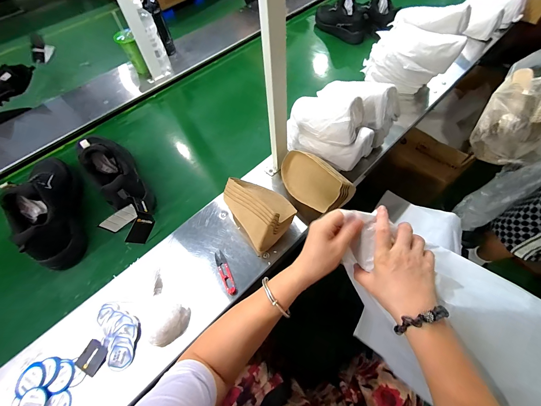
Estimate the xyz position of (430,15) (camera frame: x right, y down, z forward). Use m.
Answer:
(0.473, -0.555, 0.743)

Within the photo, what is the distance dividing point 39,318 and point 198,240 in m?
0.393

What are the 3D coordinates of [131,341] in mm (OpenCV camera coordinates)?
(-270, 270, 490)

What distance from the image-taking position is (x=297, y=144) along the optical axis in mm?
668

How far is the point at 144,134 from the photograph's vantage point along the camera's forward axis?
2.760 feet

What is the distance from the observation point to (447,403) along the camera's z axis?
0.290m

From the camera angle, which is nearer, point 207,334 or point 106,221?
point 207,334

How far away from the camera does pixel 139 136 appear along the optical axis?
32.85 inches

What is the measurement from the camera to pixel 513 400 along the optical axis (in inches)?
12.67

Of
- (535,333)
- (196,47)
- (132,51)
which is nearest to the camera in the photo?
(535,333)

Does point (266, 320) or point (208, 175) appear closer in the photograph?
point (266, 320)

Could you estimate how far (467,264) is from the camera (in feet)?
1.292

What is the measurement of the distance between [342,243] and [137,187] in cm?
52.2

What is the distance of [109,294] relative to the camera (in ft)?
1.792

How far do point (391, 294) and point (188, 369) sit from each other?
0.285 metres

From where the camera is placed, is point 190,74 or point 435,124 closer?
point 190,74

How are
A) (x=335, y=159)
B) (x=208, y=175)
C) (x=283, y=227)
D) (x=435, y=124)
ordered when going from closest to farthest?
(x=283, y=227) → (x=335, y=159) → (x=208, y=175) → (x=435, y=124)

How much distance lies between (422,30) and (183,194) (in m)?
0.831

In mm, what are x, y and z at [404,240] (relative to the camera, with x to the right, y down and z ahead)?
(193, 53, 361)

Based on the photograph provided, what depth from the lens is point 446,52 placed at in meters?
0.712

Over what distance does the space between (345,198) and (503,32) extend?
1.028 metres

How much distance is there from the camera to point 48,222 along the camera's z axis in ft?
1.848

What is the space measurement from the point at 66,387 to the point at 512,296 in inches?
29.31
